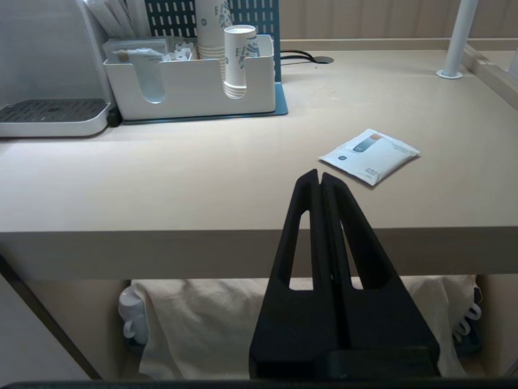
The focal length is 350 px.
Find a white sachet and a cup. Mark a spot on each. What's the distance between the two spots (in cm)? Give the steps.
White sachet: pixel (374, 153), depth ≈ 53.4 cm
Cup: pixel (239, 34), depth ≈ 56.9 cm
Offset in the image plane ≈ 28.7 cm
Depth offset = 56.9 - 53.4 = 3.5 cm
Total distance = √(offset in the image plane² + depth offset²) = √(28.7² + 3.5²) = 28.9 cm
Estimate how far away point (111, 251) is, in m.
0.446
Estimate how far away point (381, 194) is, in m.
0.467
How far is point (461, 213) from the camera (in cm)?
43.5
